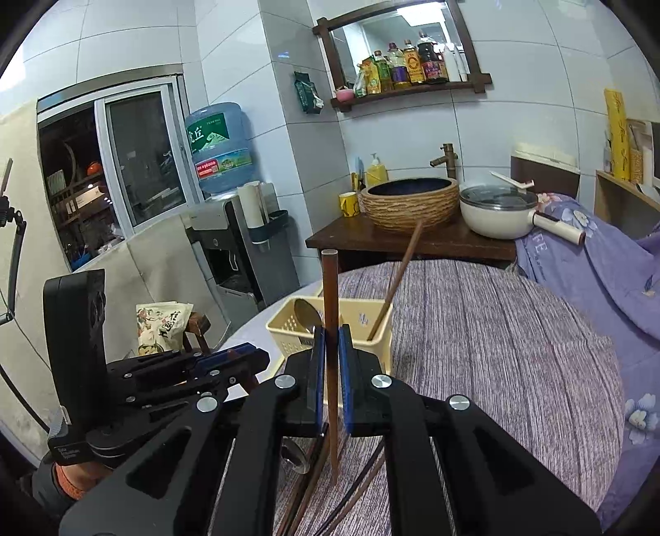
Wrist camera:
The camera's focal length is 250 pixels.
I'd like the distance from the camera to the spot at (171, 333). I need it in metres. 0.577m.
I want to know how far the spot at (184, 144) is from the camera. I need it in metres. 1.019m.
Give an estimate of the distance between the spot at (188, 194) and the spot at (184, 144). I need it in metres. 0.267m.
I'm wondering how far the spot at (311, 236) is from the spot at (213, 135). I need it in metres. 0.600m.
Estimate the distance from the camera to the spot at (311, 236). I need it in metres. 1.065m.
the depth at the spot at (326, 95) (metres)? 1.072m.
